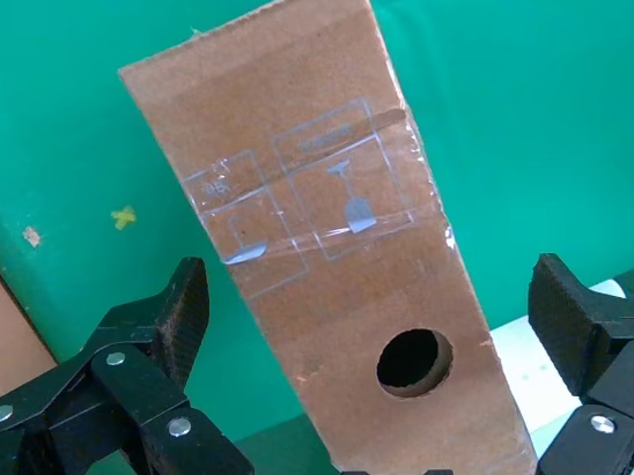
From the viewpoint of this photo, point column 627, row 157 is 390 mm away.
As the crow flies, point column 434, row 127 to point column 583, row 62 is 120 mm.
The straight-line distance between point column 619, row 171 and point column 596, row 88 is 73 mm.
